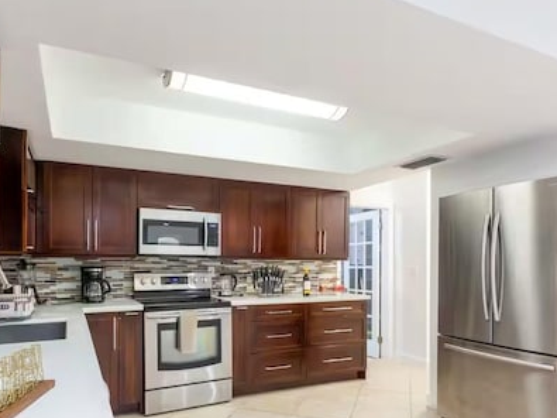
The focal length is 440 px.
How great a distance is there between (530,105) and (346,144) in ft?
5.76

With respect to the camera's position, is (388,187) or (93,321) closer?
(93,321)

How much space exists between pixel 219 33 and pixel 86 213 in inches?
96.0

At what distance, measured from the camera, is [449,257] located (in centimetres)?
320

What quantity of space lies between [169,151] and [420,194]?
3.26 metres

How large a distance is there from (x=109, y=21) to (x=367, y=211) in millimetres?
4598

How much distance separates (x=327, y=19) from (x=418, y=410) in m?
3.18

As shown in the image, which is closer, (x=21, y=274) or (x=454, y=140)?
(x=454, y=140)

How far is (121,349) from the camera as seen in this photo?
327 cm

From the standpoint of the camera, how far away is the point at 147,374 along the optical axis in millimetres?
3306

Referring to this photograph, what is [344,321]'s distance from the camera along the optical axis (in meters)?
4.34

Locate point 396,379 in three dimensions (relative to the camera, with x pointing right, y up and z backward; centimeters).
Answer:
(119, -173, -441)

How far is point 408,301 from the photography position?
5282 mm

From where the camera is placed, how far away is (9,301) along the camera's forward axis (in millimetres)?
2522

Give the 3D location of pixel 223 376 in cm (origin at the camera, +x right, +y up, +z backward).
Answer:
(-47, -142, -362)

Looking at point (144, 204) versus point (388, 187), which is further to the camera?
point (388, 187)

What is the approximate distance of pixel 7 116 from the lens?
91.5 inches

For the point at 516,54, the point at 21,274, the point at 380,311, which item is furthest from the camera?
the point at 380,311

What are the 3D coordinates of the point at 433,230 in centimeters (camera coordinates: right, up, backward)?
(128, -19, -372)

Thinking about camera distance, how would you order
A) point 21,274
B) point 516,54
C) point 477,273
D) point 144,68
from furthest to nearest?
point 21,274 → point 477,273 → point 144,68 → point 516,54

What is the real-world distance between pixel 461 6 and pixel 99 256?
3092 millimetres

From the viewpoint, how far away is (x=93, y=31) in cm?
152

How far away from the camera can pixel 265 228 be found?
4.29 metres
